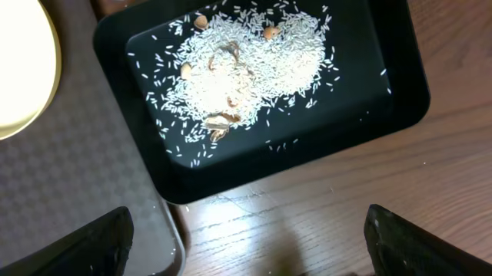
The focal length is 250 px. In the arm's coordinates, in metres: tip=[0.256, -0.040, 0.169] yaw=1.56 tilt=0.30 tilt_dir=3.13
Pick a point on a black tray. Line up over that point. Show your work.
Black tray: at (374, 104)
Going straight down, the gripper lands at: (244, 148)
Offset right in the image: about 0.137 m
Offset up in the image: about 0.047 m
Image right, in the arm's axes = (cos(yaw), sin(yaw)) = (cos(1.56), sin(1.56)) = (0.011, 1.000)
Image up, in the arm's axes = (-sin(yaw), cos(yaw)) = (-1.000, 0.011)
Move = offset right * image right + offset up * image up = 0.137 * (0.011, 1.000) + 0.047 * (-1.000, 0.011) = (-0.045, 0.138) m
Target = tip + move = (0.256, -0.040) + (-0.045, 0.138) = (0.211, 0.098) m
Distance to move = sqrt((-0.045)^2 + 0.138^2) = 0.145 m
Already lined up (within 0.02 m)? 0.145 >= 0.02, so no
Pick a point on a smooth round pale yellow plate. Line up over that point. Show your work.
Smooth round pale yellow plate: at (29, 45)
Going straight down, the gripper lands at: (244, 148)
Offset right in the image: about -0.222 m
Offset up in the image: about 0.107 m
Image right, in the arm's axes = (cos(yaw), sin(yaw)) = (cos(1.56), sin(1.56)) = (0.011, 1.000)
Image up, in the arm's axes = (-sin(yaw), cos(yaw)) = (-1.000, 0.011)
Move = offset right * image right + offset up * image up = -0.222 * (0.011, 1.000) + 0.107 * (-1.000, 0.011) = (-0.109, -0.221) m
Target = tip + move = (0.256, -0.040) + (-0.109, -0.221) = (0.147, -0.261) m
Distance to move = sqrt((-0.109)^2 + (-0.221)^2) = 0.246 m
Already lined up (within 0.02 m)? 0.246 >= 0.02, so no
